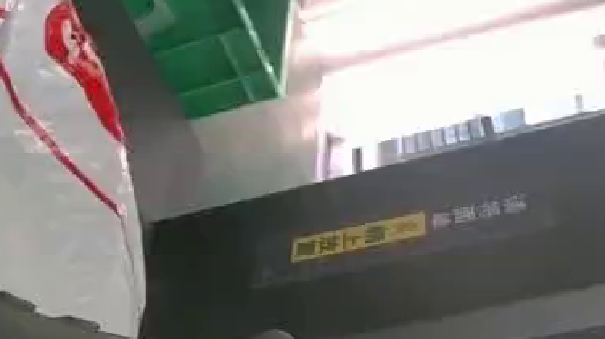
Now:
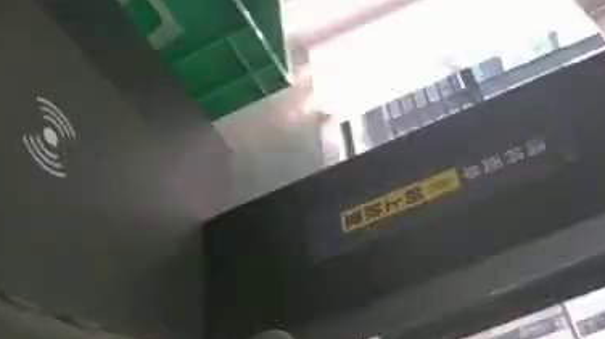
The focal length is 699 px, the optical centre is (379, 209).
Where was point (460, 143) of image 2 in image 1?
[437, 189]
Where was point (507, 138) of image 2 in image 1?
[486, 190]
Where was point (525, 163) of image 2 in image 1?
[500, 219]
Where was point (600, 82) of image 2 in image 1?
[598, 147]
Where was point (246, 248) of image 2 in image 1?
[191, 260]
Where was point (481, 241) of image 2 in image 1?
[437, 298]
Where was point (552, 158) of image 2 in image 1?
[531, 219]
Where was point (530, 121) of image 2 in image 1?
[515, 176]
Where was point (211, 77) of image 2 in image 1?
[198, 75]
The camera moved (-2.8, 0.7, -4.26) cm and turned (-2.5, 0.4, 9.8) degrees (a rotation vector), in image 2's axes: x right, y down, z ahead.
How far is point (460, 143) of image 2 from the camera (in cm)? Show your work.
Match in image 1: (437, 189)
Lens distortion: small
Corrected for the turn = (437, 189) rotated by (2.5, -0.4, -9.8) degrees = (425, 149)
Shift in x = 425 - 460 = -35 px
Pixels from centre = 425 - 379 = 46 px
Depth = (focal length * move right - pixels from centre * move ahead) / shift = (699 * (-2.8) - 46 * (-4.26)) / (-35) = (-1957.2 - (-195.96)) / (-35) = -1761.24 / (-35) = 50.3 cm
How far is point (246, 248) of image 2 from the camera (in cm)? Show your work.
Match in image 1: (191, 260)
Lens distortion: small
Corrected for the turn = (191, 260) rotated by (2.5, -0.4, -9.8) degrees = (195, 261)
Shift in x = 195 - 246 = -51 px
Pixels from centre = 195 - 379 = -184 px
Depth = (focal length * move right - pixels from centre * move ahead) / shift = (699 * (-2.8) - (-184) * (-4.26)) / (-51) = (-1957.2 - 783.84) / (-51) = -2741.04 / (-51) = 53.7 cm
